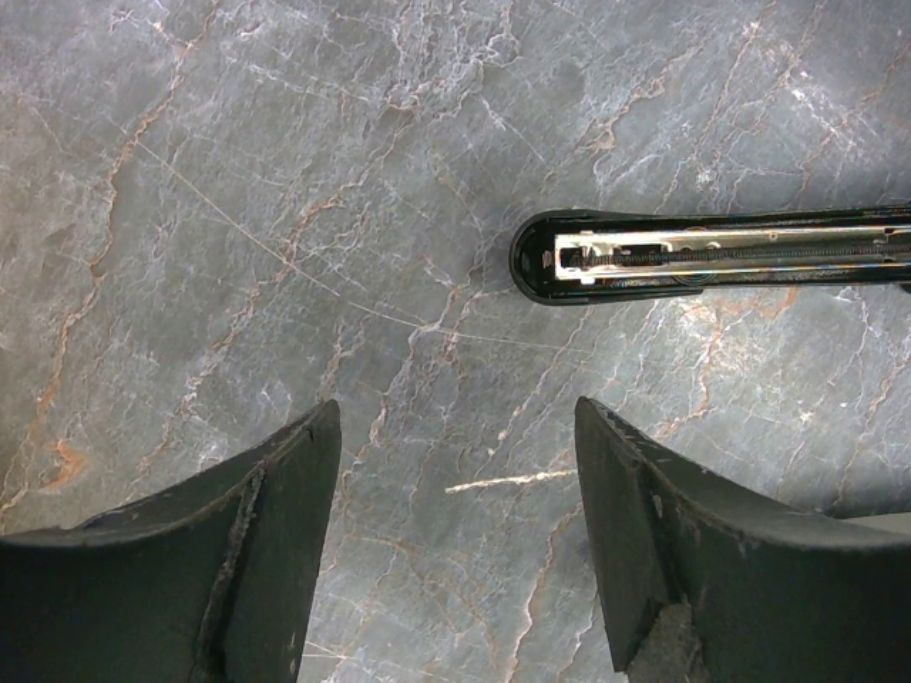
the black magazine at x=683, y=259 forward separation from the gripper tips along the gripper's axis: 5.1cm
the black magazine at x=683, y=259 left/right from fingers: 7.2cm right
